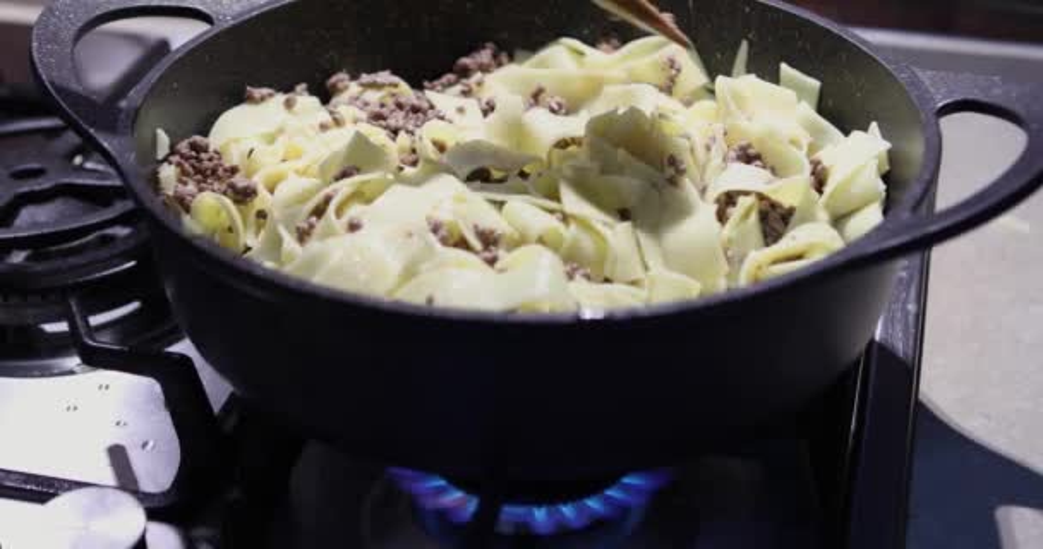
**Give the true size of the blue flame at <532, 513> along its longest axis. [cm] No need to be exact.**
8 cm.

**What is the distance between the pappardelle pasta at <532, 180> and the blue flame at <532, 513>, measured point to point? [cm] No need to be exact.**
12 cm.

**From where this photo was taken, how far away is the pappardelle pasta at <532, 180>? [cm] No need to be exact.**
57 cm.

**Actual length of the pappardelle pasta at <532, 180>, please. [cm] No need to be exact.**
25 cm.

